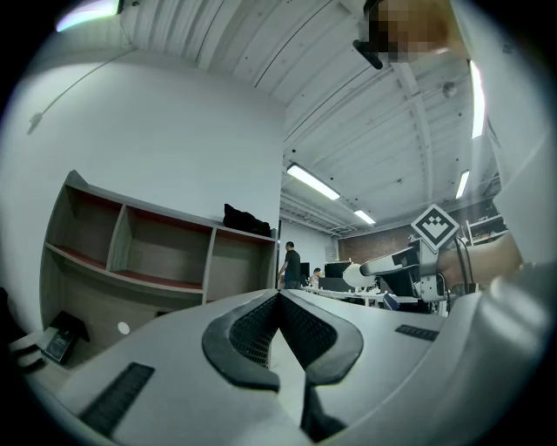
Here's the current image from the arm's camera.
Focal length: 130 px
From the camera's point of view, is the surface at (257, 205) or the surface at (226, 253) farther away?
surface at (257, 205)
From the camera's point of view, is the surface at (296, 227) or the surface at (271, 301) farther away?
surface at (296, 227)
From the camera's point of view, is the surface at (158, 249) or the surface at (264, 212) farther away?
surface at (264, 212)
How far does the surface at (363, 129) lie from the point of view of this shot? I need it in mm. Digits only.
1367
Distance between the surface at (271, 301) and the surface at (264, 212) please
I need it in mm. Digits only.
639
